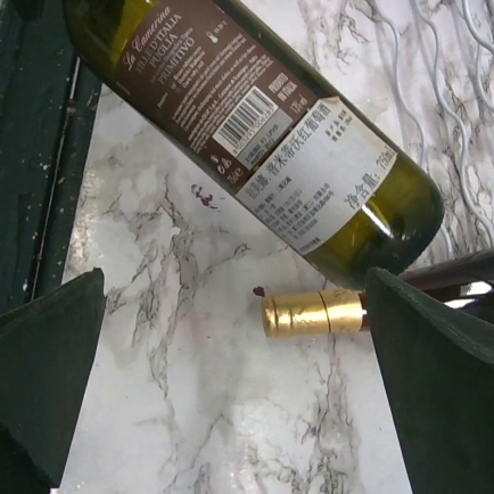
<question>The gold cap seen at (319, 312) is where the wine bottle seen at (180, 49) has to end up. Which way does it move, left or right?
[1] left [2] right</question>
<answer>2</answer>
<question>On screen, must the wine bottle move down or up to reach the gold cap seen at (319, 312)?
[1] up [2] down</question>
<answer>2</answer>
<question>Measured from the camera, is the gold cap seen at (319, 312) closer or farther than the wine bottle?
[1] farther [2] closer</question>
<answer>1</answer>
